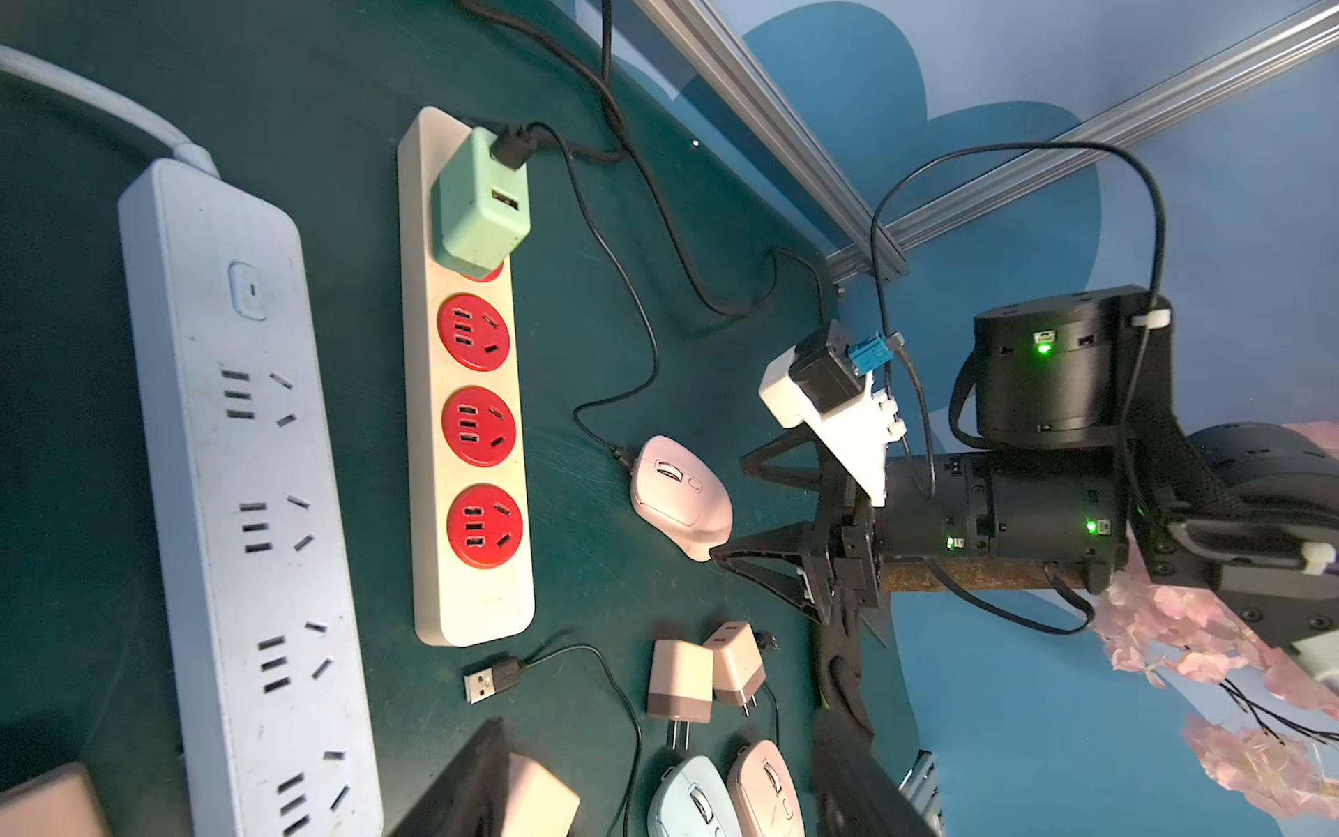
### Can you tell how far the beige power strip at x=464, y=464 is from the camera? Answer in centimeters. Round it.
The beige power strip at x=464, y=464 sits about 21 cm away.

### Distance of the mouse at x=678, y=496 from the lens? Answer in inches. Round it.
I'd estimate 13 in.

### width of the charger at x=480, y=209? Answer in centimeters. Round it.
About 4 cm, judging by the image.

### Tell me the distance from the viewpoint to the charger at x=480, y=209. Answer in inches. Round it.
About 8 in.

